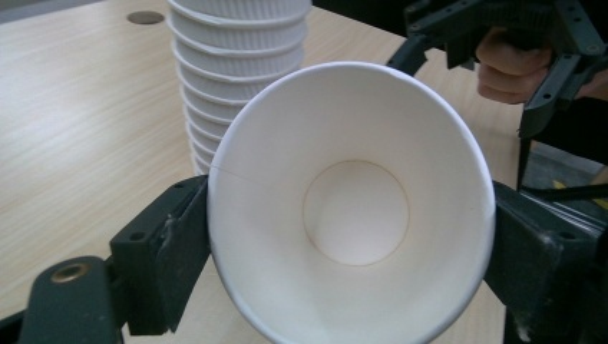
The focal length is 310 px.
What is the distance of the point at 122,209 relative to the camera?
22.5cm

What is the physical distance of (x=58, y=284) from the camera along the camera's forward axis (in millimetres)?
59

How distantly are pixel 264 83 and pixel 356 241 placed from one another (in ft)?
0.337

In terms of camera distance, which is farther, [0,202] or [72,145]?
[72,145]

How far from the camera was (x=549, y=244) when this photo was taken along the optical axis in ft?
0.199

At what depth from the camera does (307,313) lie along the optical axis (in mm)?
88

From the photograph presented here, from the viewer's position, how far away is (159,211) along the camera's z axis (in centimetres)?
7.4

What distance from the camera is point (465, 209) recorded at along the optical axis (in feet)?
0.277

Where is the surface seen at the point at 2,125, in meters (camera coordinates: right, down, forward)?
(-0.260, -0.040, 0.266)

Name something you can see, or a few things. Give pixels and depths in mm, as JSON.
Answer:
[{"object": "cup", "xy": [352, 208], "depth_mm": 123}]

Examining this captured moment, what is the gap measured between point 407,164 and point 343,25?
0.484 m

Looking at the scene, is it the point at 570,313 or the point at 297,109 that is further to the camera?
the point at 297,109

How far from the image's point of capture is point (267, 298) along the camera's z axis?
0.086 m

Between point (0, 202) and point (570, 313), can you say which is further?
point (0, 202)

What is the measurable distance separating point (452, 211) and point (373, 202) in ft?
0.116

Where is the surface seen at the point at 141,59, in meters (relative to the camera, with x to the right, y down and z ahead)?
(-0.194, -0.135, 0.369)

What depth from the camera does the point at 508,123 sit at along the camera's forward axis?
1.242 ft

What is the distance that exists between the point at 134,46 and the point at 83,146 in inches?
7.34
